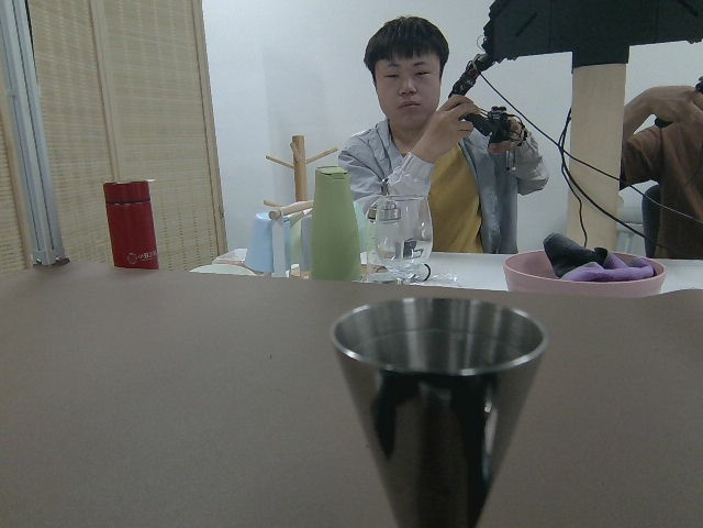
- Estimate the distance from the camera to point (416, 57). (Unit: centimeters)
- 114.6 centimeters
- What's the depth of point (421, 25) in this frame? (Unit: centimeters)
- 113.9 centimeters
- Pick the farther one: point (602, 154) or point (126, 97).
- point (126, 97)
- Tell me how far it is between point (126, 97) and point (9, 251). (Unit: centimeters)
- 63.6 centimeters
